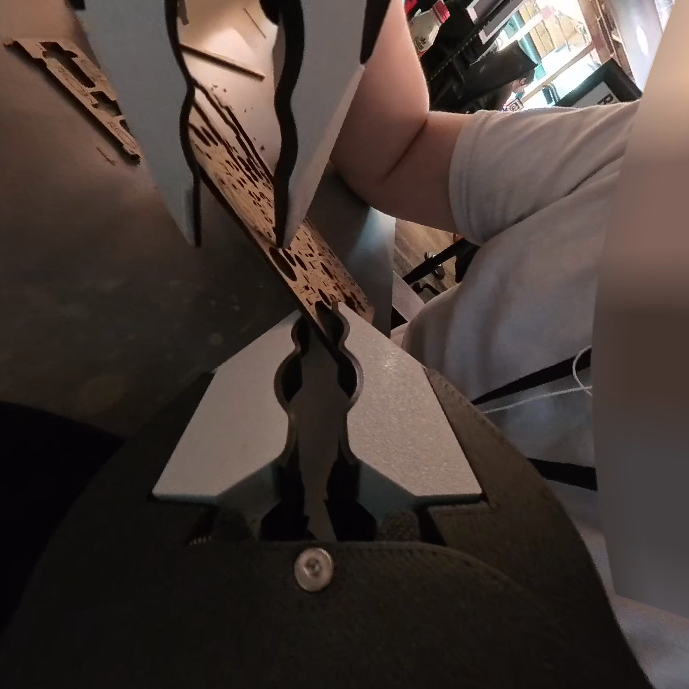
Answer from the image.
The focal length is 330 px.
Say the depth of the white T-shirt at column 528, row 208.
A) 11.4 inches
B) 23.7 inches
A
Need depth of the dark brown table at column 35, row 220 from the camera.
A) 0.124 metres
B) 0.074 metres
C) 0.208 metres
A
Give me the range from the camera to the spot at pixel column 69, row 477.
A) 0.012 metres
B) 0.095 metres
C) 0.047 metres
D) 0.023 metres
B
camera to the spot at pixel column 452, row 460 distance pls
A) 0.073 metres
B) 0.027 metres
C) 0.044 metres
A
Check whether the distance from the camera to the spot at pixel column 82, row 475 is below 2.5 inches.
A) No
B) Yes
A
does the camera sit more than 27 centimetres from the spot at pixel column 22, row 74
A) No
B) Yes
A
